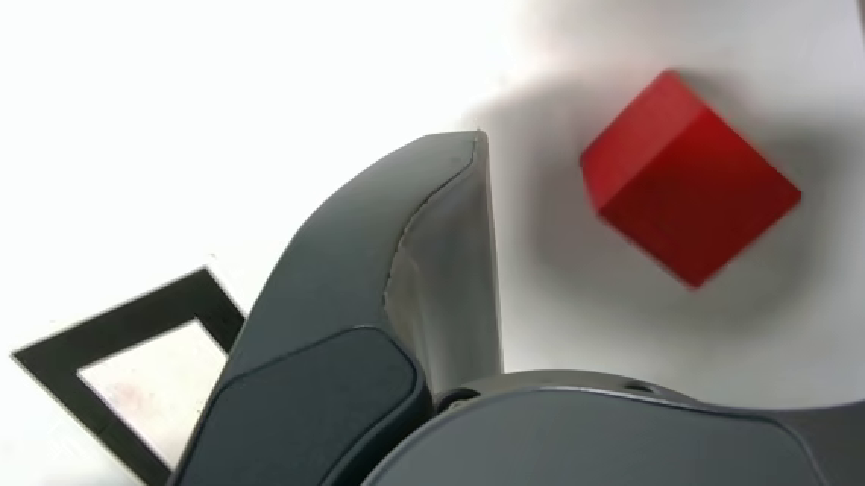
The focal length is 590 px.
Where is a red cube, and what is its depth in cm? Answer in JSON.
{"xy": [691, 179], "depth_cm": 15.5}
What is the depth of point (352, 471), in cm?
6.0
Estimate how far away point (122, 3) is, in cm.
17.5
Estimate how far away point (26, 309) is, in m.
0.224
